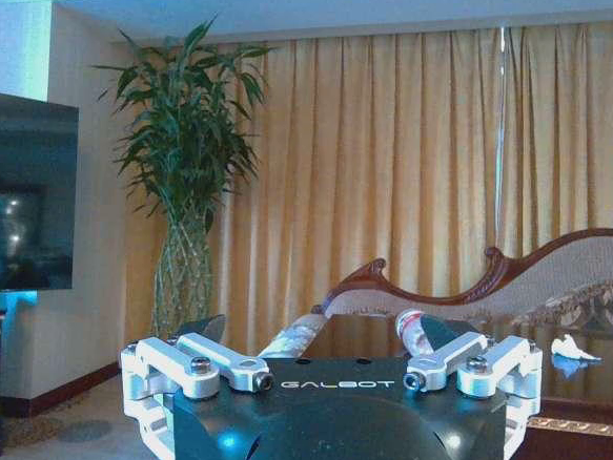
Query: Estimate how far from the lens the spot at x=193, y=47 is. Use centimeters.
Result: approx. 208 centimeters
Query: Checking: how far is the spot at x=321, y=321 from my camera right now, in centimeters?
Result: approx. 196 centimeters
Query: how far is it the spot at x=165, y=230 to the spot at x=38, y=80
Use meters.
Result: approx. 1.17 meters
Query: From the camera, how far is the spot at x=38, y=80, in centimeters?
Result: approx. 224 centimeters
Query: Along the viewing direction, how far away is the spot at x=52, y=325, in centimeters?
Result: approx. 231 centimeters
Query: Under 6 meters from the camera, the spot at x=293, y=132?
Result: yes
